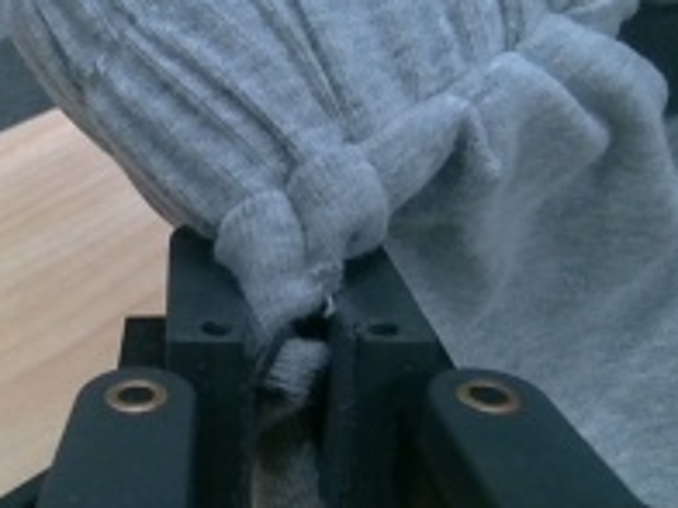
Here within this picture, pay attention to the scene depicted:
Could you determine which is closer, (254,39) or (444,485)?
(444,485)

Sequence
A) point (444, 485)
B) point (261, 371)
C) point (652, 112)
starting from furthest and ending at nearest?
point (652, 112) > point (261, 371) > point (444, 485)

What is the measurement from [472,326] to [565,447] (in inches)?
2.28

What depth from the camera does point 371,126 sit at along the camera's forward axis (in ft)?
0.312

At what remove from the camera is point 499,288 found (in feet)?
0.409

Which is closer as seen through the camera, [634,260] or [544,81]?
[544,81]

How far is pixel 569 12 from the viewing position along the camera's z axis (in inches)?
4.27

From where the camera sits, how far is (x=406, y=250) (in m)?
0.115

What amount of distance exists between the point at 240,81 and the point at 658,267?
78mm

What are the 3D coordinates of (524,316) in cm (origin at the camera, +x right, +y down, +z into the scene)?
(2.9, 1.0, 12.9)

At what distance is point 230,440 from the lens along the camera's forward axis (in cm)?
8.0

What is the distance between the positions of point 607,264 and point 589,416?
27 mm

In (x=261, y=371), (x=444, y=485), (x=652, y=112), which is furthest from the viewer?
(x=652, y=112)

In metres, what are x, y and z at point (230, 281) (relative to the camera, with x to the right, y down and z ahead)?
(-0.014, 0.003, 0.091)

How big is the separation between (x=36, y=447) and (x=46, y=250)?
0.086 m

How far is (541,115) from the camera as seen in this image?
0.103 meters

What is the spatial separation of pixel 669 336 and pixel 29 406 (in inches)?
7.76

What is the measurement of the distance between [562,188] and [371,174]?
0.124 ft

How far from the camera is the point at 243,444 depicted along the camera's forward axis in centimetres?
8.1

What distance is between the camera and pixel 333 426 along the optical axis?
0.088 m

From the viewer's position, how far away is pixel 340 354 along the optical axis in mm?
85

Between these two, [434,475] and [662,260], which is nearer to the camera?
[434,475]

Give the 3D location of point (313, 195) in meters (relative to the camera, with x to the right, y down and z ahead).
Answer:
(-0.004, -0.007, 0.092)
